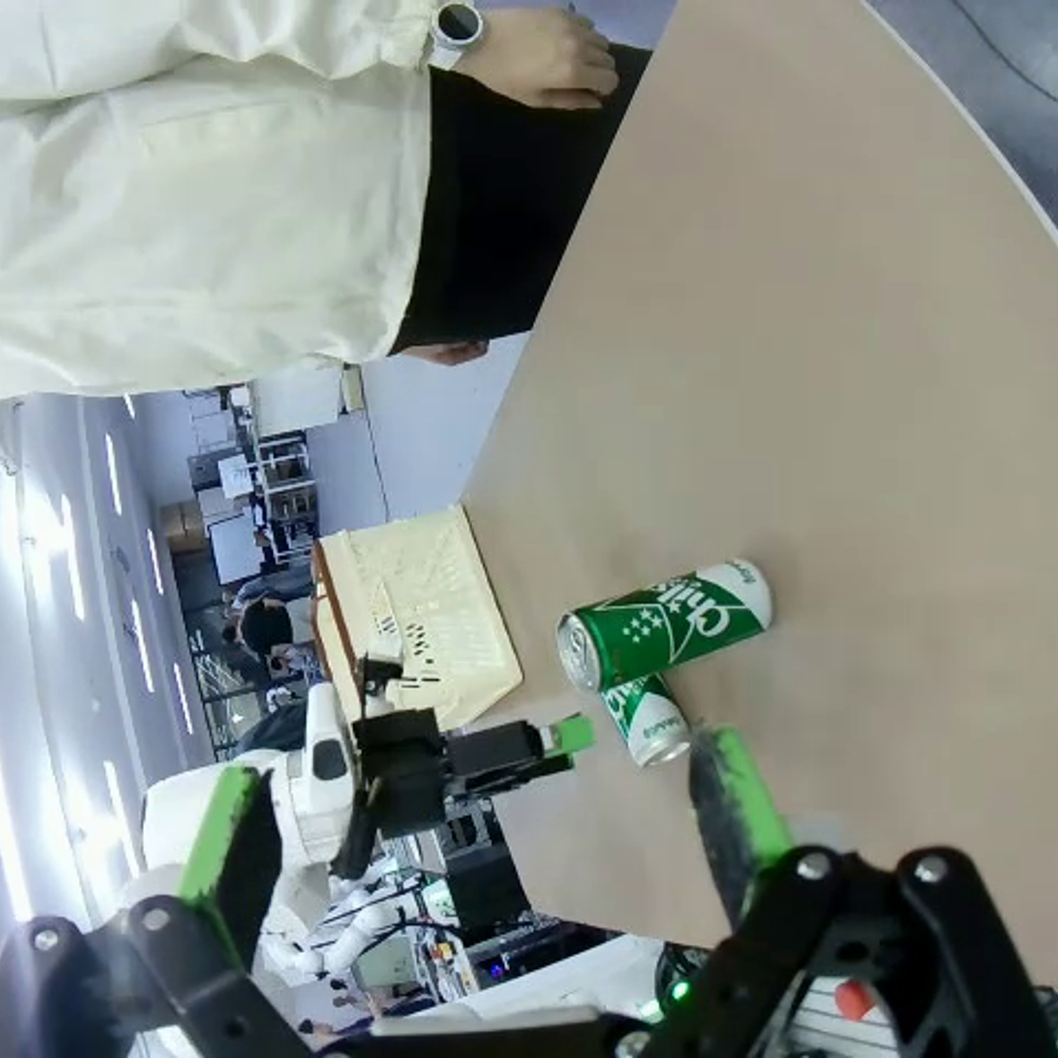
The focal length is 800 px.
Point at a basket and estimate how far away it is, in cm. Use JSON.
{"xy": [400, 585], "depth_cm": 99.4}
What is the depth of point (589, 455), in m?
0.691
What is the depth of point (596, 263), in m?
0.599
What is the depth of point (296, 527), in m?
5.690
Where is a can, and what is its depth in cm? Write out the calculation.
Position in the image: (651, 629)
Edge pixels: (652, 586), (678, 663)
Apparent size = √((678 − 652)² + (663 − 586)²) = 81 px
Actual size ≈ 4.9 cm
Distance = focal length × actual size ÷ apparent size = 800 × 4.9 ÷ 81 = 48.4 cm
